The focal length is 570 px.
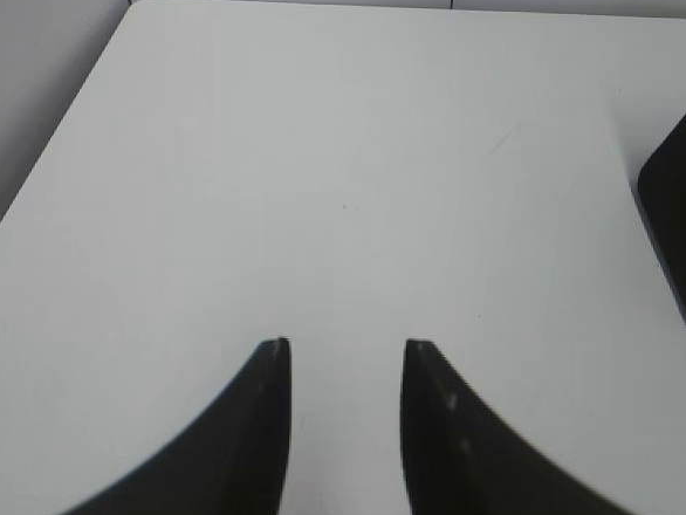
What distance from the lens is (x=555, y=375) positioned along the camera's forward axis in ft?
1.261

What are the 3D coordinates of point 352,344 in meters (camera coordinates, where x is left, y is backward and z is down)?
(-0.007, -0.391, 0.059)

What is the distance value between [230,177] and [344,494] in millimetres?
271

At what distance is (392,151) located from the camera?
1.678 ft

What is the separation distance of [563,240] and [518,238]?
1.37 inches

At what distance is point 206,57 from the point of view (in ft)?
1.969

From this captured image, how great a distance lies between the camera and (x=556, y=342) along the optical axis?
1.307 ft

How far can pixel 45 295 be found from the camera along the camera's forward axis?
0.408 m

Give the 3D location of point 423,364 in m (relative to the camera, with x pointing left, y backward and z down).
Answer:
(-0.014, -0.106, 0.019)

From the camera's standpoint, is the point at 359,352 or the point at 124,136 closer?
the point at 359,352

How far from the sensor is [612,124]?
541mm

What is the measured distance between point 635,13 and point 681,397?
487 millimetres

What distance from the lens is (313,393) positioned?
36.8cm

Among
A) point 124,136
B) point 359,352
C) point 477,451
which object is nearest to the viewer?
point 477,451

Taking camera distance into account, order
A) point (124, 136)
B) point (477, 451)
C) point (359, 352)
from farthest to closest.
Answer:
point (124, 136), point (359, 352), point (477, 451)

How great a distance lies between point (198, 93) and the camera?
22.06 inches

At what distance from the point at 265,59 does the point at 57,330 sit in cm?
35.2

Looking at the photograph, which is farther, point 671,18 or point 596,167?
point 671,18

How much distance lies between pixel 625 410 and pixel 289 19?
0.523 meters

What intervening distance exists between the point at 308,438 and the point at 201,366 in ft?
0.279

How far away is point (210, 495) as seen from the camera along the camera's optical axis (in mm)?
68

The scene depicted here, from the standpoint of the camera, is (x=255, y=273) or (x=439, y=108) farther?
(x=439, y=108)

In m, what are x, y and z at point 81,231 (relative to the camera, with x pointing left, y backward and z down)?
(0.203, -0.445, -0.021)
